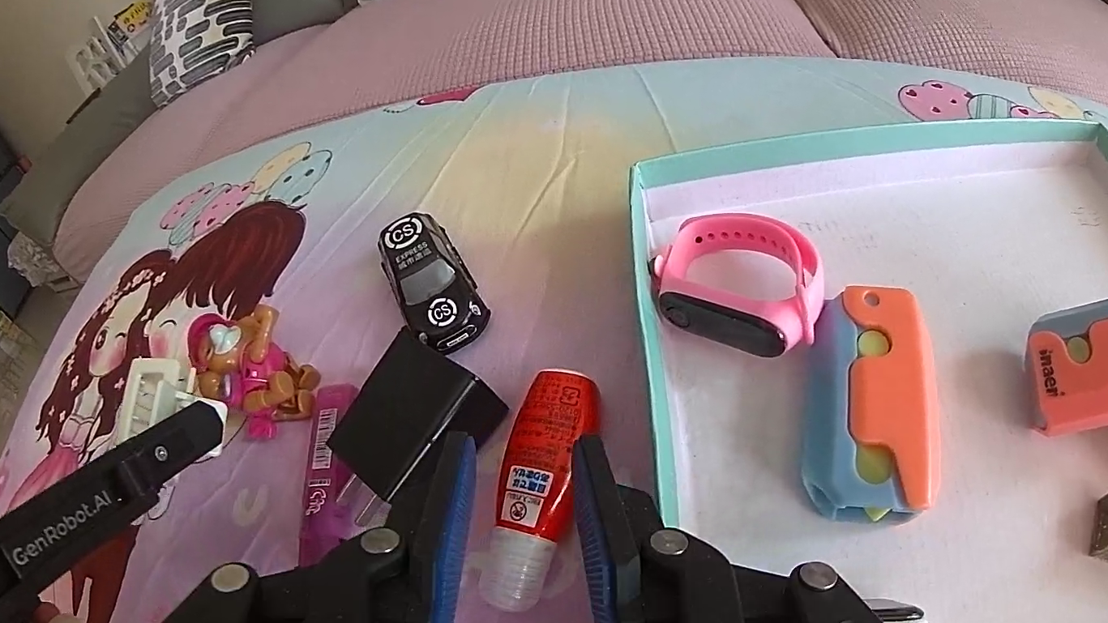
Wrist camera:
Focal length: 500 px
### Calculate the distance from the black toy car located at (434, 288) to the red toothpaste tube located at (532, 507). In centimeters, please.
A straight line from the black toy car located at (434, 288) to the red toothpaste tube located at (532, 507) would be 9.6 cm long.

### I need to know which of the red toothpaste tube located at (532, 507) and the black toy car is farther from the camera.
For the red toothpaste tube located at (532, 507) versus the black toy car, the deeper object is the black toy car.

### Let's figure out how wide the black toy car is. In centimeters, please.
The black toy car has a width of 3.0 cm.

